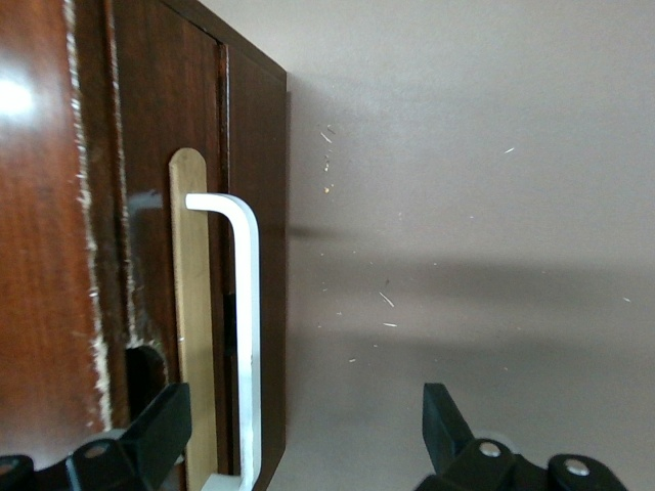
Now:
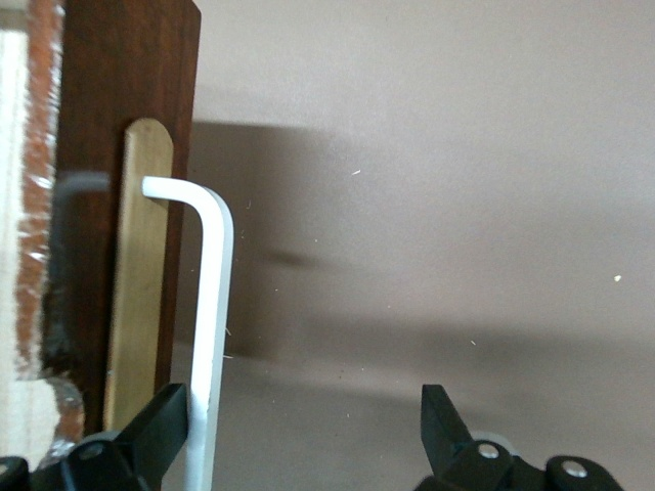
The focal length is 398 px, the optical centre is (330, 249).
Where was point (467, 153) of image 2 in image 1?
[624, 121]
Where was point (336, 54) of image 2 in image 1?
[486, 35]
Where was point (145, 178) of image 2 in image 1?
moved
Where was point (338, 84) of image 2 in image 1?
[489, 64]
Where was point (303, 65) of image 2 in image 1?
[453, 49]
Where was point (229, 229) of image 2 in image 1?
moved
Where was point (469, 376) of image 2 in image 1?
[622, 328]
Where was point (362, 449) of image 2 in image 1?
[520, 395]
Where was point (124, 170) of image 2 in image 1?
moved
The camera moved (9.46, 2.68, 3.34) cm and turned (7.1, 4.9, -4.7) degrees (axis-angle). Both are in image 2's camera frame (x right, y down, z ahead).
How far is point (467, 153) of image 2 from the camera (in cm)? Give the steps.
Same point in image 1: (624, 121)
Lens distortion: small
Without the rotation = (624, 121) rotated by (-7.1, -4.9, 4.7) degrees = (574, 200)
Shift in x = 574 - 467 = 107 px
Pixels from centre = 574 - 330 = 244 px
Depth = (focal length × move right - pixels from centre × move ahead) / shift = (398 × 9.46 - 244 × 3.34) / 107 = (3765.08 - 814.96) / 107 = 2950.12 / 107 = 27.6 cm
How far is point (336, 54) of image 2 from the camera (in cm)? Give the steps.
Same point in image 1: (486, 35)
Lens distortion: small
Without the rotation = (486, 35) rotated by (-7.1, -4.9, 4.7) degrees = (454, 111)
Shift in x = 454 - 336 = 118 px
Pixels from centre = 454 - 330 = 124 px
Depth = (focal length × move right - pixels from centre × move ahead) / shift = (398 × 9.46 - 124 × 3.34) / 118 = (3765.08 - 414.16) / 118 = 3350.92 / 118 = 28.4 cm
